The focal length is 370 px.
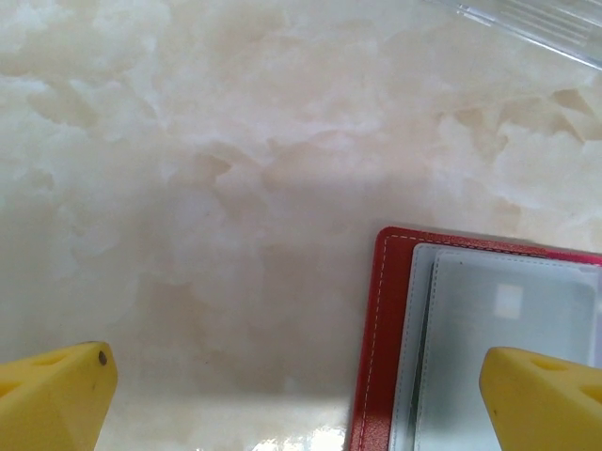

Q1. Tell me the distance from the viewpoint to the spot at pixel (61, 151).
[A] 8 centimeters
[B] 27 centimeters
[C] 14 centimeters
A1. [C] 14 centimeters

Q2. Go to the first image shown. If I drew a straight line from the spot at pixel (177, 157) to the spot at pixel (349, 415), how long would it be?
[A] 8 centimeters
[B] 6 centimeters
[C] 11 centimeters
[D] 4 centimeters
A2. [C] 11 centimeters

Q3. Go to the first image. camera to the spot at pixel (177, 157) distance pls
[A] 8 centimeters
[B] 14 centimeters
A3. [B] 14 centimeters

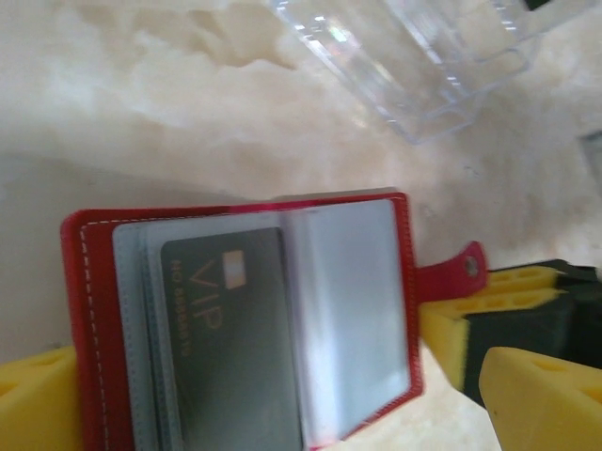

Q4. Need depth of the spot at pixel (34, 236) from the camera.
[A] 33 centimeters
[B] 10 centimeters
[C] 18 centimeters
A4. [B] 10 centimeters

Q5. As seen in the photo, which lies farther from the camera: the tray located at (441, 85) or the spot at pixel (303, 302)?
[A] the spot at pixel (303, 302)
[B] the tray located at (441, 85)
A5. [B] the tray located at (441, 85)

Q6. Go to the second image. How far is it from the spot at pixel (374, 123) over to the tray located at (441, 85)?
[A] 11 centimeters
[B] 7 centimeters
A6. [B] 7 centimeters

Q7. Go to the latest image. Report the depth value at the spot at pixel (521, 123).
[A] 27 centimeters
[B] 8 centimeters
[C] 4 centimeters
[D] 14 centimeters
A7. [A] 27 centimeters

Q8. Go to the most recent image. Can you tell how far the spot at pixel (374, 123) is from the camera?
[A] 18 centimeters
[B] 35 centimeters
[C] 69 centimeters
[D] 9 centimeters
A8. [A] 18 centimeters

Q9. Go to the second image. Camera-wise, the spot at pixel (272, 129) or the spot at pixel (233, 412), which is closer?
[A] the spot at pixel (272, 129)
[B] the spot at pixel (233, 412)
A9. [B] the spot at pixel (233, 412)

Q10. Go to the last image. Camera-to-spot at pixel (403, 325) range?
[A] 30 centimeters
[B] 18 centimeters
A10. [B] 18 centimeters

